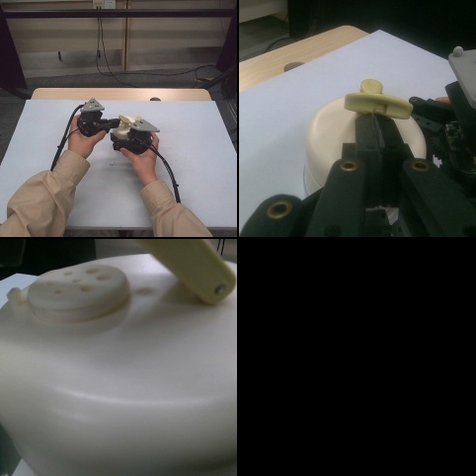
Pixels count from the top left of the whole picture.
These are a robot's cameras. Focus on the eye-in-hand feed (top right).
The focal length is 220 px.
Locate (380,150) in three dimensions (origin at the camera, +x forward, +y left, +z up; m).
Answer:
(0.079, -0.008, -0.012)

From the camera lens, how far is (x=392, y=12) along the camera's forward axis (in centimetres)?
68.1

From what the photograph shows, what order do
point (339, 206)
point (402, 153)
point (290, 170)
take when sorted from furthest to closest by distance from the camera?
point (290, 170)
point (402, 153)
point (339, 206)

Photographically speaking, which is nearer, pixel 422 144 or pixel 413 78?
pixel 422 144

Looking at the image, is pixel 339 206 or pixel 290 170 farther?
pixel 290 170

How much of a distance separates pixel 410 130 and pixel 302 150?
16.3cm

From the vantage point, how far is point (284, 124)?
0.281m

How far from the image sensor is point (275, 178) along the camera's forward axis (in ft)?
0.746

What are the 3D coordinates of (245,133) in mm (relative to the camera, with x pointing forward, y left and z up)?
(261, 139, -19)

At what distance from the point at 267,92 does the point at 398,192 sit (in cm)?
29.3

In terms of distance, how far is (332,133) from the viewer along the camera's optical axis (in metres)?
0.126

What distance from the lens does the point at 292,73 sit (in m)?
0.363

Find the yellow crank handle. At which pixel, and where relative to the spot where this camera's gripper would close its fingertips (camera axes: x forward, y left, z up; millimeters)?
(378, 103), offset (-12, -4, 15)

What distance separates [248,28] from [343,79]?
1831 millimetres

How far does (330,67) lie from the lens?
0.390m

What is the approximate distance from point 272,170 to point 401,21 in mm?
610

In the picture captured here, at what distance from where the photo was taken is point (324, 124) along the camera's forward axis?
0.441 feet

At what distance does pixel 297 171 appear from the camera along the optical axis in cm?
23.7
